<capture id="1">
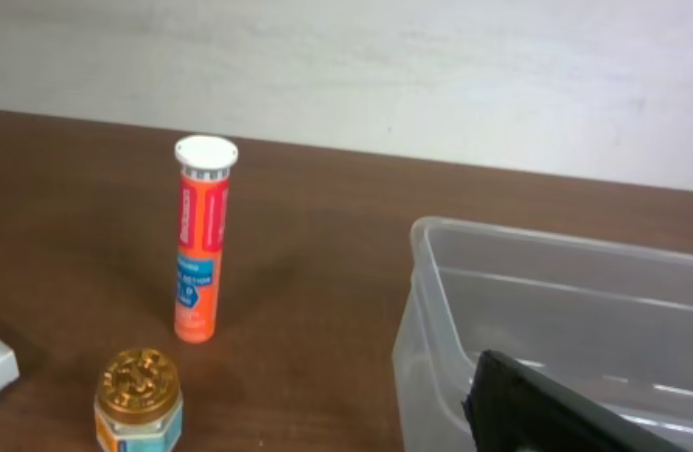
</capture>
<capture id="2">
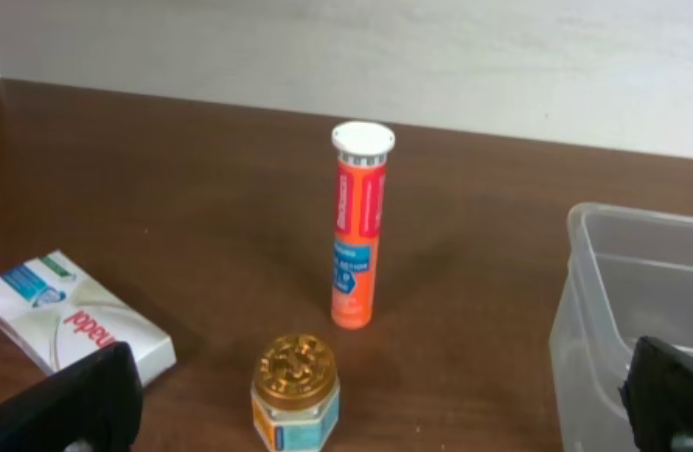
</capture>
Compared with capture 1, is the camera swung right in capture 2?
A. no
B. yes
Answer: A
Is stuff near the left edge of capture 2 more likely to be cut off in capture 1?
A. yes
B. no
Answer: A
